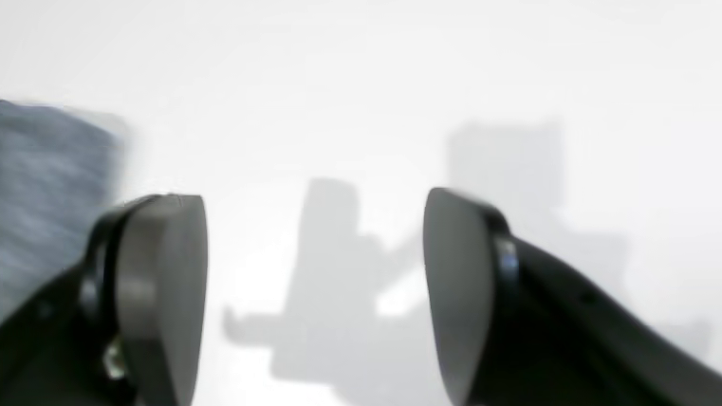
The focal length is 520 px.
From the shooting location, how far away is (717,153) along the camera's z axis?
220 millimetres

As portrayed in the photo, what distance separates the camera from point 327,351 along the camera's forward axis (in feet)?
0.691

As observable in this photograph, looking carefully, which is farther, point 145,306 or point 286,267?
point 286,267

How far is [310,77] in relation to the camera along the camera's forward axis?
23.1cm

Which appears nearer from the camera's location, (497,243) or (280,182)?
(497,243)

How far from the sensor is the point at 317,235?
0.716ft

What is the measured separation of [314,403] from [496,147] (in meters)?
0.129

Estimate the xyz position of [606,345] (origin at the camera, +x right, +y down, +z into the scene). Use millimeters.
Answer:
(30, 18, 65)

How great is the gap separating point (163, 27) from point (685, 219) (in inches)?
9.20

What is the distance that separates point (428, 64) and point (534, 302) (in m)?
0.171

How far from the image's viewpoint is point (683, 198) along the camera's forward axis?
0.218 meters

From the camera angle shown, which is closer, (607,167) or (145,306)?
(145,306)

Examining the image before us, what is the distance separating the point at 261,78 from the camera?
0.231 meters

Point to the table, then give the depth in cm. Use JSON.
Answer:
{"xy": [363, 331], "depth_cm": 21.2}

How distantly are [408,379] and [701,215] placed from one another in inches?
5.16

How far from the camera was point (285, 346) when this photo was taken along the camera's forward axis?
211 millimetres

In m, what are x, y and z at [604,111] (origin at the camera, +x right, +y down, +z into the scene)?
(0.098, -0.036, 0.225)

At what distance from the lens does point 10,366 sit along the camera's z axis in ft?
0.195
